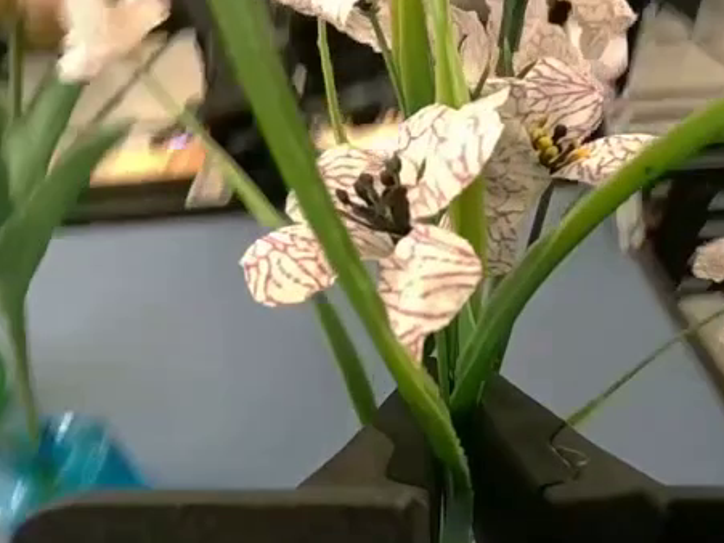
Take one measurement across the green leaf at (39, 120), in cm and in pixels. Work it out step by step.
Physical span ≈ 4.8 cm
Endpoints: (9, 190), (58, 80)
Apparent span = √((58 - 9)² + (190 - 80)²) = 120 px
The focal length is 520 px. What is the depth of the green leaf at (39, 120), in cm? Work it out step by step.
Distance from the camera = focal length × physical span / apparent span = 520 × 4.8 / 120 = 20.8 cm
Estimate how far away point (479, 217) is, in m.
0.09
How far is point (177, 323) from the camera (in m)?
0.46
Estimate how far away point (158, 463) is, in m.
0.35
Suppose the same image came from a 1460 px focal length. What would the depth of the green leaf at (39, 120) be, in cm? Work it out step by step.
Distance from the camera = focal length × physical span / apparent span = 1460 × 4.8 / 120 = 58.4 cm
